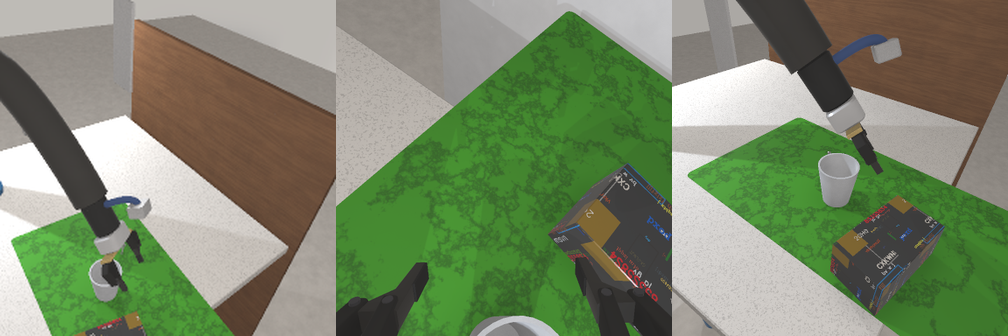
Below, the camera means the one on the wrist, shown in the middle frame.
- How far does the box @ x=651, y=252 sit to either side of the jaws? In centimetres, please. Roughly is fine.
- 12 centimetres to the right.
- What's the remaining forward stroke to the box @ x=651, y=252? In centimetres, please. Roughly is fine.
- About 4 centimetres.
